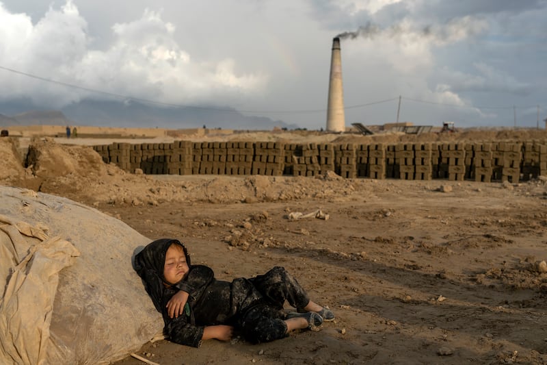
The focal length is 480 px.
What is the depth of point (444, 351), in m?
3.338
